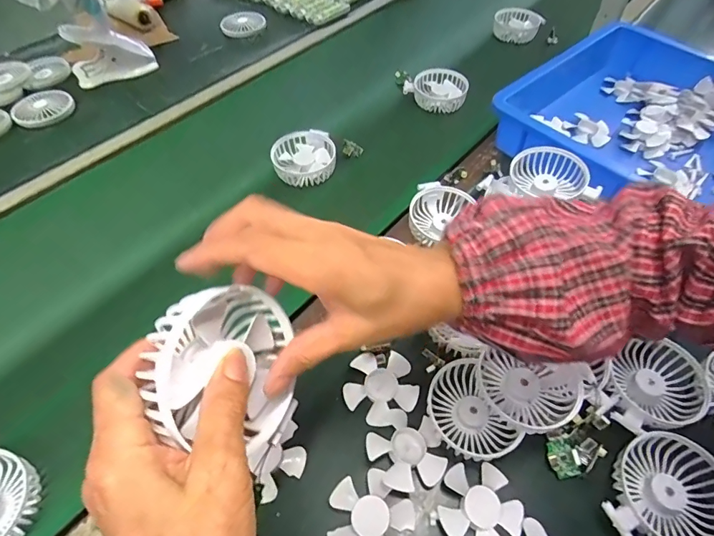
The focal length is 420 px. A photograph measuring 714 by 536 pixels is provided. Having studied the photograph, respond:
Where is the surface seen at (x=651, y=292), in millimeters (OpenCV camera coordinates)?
(183, 15, 252)

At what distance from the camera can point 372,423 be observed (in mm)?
398

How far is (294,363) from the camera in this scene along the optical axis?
23.6cm

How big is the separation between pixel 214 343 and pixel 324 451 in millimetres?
206

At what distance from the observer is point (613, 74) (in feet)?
2.23

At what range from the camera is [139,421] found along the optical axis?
0.625ft

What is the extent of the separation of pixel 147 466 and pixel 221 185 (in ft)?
2.01

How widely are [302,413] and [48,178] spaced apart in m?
0.50

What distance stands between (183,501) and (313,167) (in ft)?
1.58

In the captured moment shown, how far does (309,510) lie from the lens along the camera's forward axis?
1.192 ft

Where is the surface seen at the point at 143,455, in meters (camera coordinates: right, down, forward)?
(-0.087, 0.077, 0.178)

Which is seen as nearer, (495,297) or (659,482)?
(495,297)

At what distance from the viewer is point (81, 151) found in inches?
24.82

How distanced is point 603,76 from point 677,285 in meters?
0.58

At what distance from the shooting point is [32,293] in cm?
64.6

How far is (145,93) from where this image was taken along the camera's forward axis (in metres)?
0.72

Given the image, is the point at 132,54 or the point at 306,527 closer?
the point at 306,527

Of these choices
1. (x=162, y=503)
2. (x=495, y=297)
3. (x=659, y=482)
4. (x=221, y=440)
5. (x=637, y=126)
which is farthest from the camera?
(x=637, y=126)

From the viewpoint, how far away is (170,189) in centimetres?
68.0

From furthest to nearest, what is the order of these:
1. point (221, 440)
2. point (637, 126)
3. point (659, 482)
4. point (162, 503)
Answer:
point (637, 126) → point (659, 482) → point (221, 440) → point (162, 503)

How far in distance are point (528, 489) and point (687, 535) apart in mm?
126

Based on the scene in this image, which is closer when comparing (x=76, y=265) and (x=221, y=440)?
(x=221, y=440)

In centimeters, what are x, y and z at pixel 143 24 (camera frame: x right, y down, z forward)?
(-40.2, -46.1, 82.8)
